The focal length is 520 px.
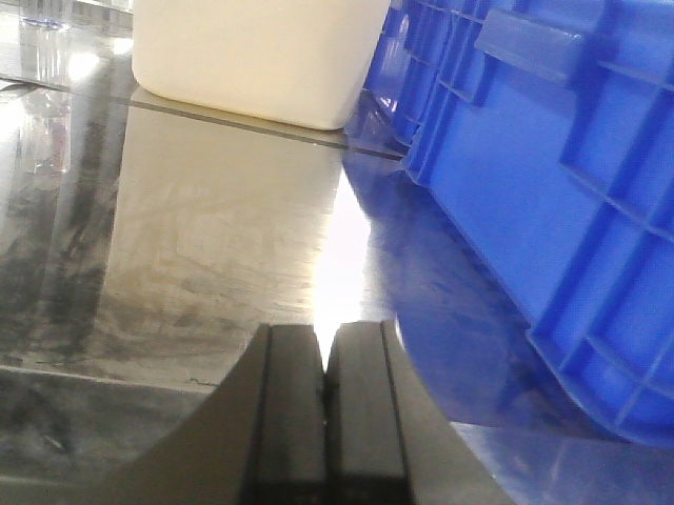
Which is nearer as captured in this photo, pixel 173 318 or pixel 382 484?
pixel 382 484

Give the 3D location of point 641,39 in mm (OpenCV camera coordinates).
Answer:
(138, -83, 229)

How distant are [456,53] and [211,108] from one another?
0.793 feet

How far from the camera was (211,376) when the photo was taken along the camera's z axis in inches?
7.92

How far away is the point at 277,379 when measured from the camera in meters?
0.087

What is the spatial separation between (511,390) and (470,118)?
20.5cm

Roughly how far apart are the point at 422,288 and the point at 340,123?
11.08 inches

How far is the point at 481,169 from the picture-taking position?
1.152 ft

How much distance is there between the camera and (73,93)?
46.1 cm

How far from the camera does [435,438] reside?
0.075 metres

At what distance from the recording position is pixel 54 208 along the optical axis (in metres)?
0.287

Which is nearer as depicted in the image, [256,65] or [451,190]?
[451,190]

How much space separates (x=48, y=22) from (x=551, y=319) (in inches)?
26.82

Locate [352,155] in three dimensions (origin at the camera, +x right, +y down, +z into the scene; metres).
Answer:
(0.025, -0.070, 0.491)

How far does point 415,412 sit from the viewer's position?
80 mm

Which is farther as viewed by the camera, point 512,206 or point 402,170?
point 402,170

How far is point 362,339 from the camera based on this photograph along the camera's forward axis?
3.83 inches
